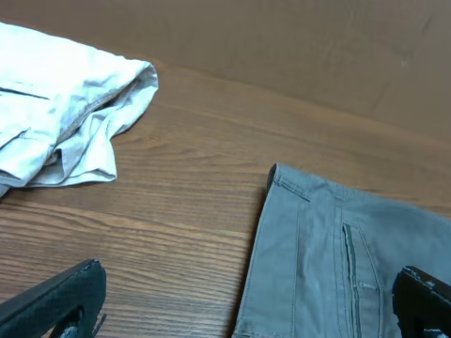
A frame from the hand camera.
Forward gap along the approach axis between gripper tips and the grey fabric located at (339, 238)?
Roughly 17.4 cm.
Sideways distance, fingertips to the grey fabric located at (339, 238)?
8.8 cm right.
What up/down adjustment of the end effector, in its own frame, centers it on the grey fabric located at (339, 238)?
12.4 cm down.
